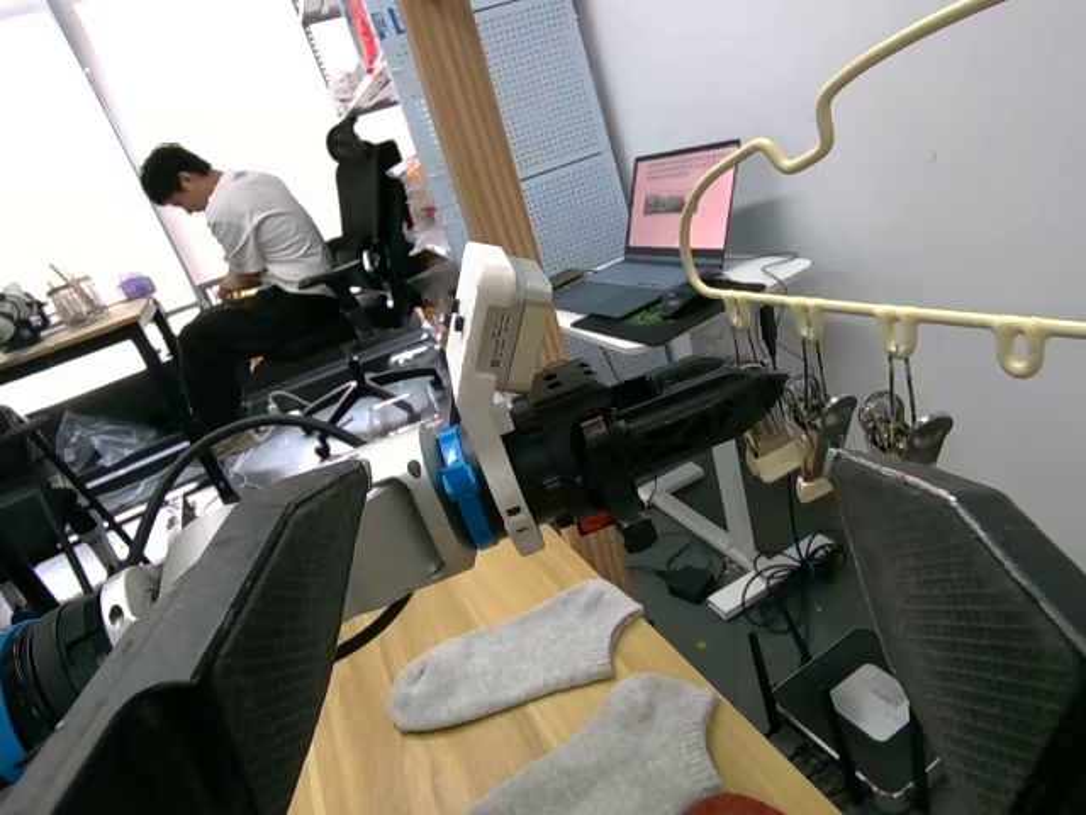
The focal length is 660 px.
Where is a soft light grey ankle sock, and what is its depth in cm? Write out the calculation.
Position in the image: (552, 649)
Endpoints: (392, 717), (641, 610)
Apparent size = sqrt((641 - 392)^2 + (717 - 610)^2) = 271 px
True size ≈ 19.5 cm
Depth = focal length * true size / apparent size = 660 * 19.5 / 271 = 47.5 cm
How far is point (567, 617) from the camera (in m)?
0.497
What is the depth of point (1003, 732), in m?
0.068
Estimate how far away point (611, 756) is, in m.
0.367
